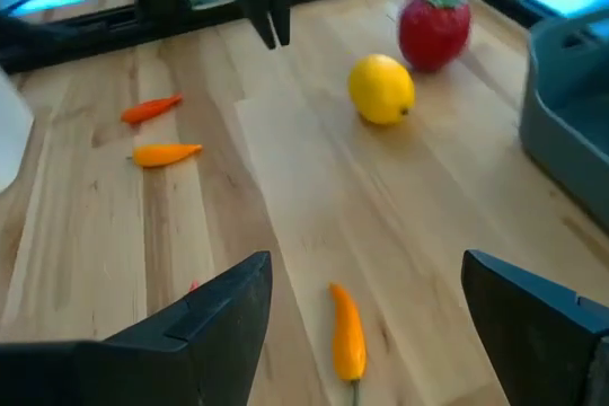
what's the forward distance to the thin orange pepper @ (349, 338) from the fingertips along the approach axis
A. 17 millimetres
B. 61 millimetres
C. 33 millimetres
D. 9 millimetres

B

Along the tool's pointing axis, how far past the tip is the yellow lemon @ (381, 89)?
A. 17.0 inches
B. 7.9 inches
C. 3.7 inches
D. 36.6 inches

B

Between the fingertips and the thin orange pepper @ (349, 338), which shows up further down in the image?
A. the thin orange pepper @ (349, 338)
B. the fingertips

A

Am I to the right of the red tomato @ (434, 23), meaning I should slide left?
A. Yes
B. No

B

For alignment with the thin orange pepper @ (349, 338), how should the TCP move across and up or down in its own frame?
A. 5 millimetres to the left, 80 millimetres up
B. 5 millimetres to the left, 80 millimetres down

B

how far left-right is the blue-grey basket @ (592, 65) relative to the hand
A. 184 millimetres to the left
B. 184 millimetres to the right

B

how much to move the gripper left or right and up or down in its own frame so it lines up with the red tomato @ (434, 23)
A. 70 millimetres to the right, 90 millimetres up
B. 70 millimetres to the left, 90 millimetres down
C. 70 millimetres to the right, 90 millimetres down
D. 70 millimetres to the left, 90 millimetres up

A

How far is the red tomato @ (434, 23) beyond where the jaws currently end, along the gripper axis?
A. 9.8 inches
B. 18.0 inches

A

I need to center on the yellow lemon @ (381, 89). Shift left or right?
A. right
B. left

A

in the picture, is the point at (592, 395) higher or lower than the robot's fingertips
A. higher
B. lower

B

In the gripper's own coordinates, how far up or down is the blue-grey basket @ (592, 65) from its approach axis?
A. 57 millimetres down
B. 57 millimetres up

B

